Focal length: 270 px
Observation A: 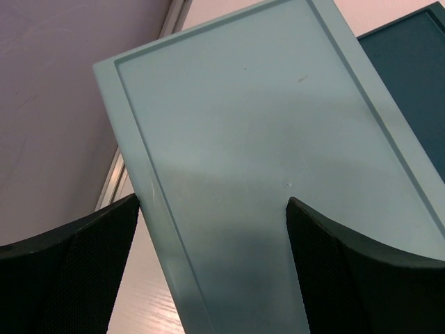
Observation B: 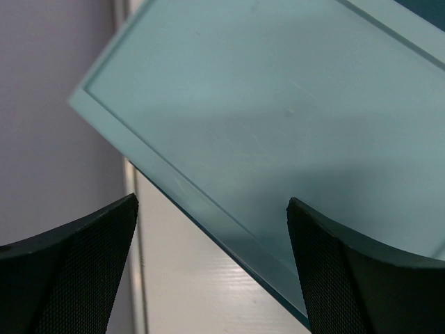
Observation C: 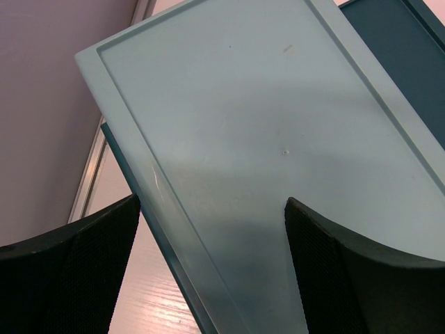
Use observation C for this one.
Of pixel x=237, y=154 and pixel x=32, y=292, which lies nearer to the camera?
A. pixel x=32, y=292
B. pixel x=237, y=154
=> A
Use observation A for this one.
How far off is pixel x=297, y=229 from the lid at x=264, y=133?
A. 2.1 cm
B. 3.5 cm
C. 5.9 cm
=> C
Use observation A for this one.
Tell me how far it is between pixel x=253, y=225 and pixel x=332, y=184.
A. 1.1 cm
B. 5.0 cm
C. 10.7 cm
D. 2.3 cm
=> B
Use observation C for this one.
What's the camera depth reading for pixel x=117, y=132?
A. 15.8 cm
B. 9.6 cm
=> A
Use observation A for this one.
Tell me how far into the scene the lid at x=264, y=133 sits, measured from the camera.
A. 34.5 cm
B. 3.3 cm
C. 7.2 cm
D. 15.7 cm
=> D
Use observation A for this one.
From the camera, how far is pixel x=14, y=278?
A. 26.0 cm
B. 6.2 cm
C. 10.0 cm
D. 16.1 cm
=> B
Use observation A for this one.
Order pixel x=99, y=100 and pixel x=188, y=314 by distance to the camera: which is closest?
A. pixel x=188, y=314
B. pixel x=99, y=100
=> A
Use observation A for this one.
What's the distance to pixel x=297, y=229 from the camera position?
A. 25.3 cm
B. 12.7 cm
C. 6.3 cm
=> B
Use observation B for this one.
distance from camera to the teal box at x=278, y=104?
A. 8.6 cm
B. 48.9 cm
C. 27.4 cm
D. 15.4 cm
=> D
